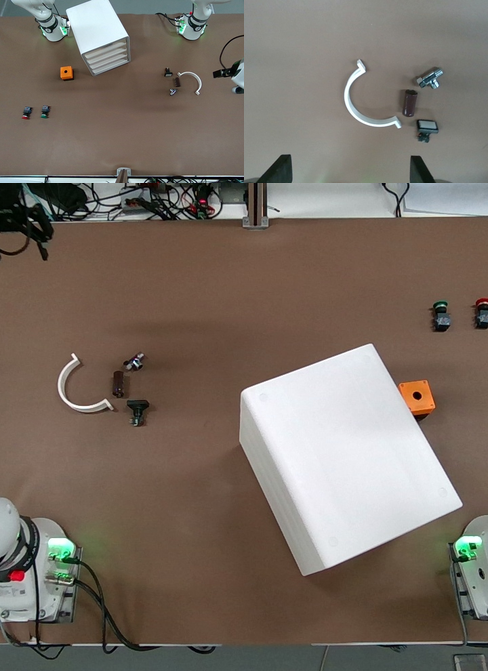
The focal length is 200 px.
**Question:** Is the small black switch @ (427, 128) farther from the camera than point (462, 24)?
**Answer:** yes

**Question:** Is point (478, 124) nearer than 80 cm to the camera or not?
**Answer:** yes

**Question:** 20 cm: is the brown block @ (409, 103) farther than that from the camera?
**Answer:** yes

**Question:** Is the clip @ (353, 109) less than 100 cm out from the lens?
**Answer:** yes

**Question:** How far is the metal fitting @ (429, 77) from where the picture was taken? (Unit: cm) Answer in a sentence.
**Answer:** The metal fitting @ (429, 77) sits about 45.5 cm away.

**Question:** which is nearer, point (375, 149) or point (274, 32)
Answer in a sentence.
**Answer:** The closer one is point (274, 32).

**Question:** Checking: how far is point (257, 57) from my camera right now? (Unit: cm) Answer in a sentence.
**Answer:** I'd estimate 48.3 cm.

